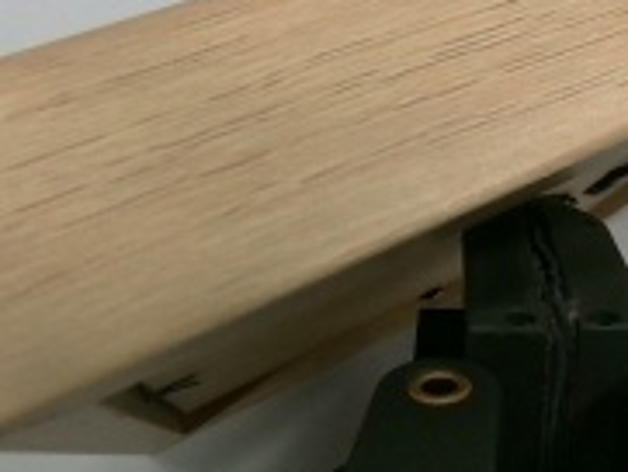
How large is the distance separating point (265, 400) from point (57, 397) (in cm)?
9.8

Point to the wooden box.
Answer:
(383, 123)

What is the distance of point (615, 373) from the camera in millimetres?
72

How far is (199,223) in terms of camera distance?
7.9 centimetres

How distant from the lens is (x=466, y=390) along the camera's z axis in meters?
0.069

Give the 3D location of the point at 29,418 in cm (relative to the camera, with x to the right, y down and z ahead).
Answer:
(-2.8, 1.8, 8.2)

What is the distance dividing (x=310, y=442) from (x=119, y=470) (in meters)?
0.041

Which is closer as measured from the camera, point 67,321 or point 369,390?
point 67,321

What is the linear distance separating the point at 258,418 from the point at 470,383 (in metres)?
0.111

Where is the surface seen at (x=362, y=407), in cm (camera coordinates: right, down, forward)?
(1.1, 3.9, 17.3)

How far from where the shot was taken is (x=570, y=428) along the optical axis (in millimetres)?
74

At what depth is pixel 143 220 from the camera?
7.9 cm

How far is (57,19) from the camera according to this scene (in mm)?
264

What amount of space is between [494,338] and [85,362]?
0.041m

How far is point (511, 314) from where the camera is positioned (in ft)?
0.250

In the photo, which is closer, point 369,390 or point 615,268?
point 615,268

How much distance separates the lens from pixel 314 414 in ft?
0.570
